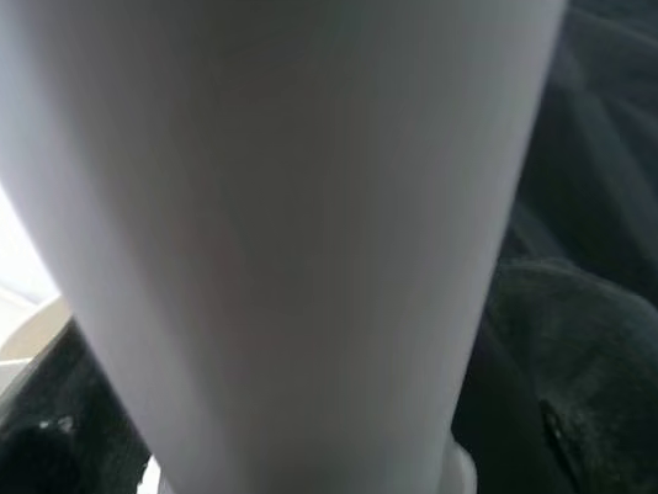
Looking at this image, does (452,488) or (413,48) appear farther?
(452,488)

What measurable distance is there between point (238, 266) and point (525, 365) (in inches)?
1.73

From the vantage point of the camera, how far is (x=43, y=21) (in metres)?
0.047

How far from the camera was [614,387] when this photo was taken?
2.60 inches

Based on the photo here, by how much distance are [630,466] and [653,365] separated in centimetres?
1.3

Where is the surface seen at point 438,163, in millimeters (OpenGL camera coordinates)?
(12, 9, -55)

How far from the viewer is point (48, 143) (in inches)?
2.12

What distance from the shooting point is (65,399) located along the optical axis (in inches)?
2.29

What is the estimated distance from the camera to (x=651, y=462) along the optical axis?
6.2cm

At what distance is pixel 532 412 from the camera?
7.3 centimetres

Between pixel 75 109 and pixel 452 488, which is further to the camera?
pixel 452 488

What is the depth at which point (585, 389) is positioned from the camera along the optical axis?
68 mm

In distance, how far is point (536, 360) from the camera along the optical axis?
71 mm

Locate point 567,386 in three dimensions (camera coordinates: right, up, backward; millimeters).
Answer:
(32, -19, -70)

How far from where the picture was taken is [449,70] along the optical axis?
2.10 inches

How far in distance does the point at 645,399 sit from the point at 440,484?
0.028 metres

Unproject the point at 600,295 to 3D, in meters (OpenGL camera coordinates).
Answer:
(0.037, -0.007, -0.070)

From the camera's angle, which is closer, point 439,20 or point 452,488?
point 439,20

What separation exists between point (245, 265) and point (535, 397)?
4.7cm

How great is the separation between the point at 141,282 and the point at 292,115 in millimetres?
26
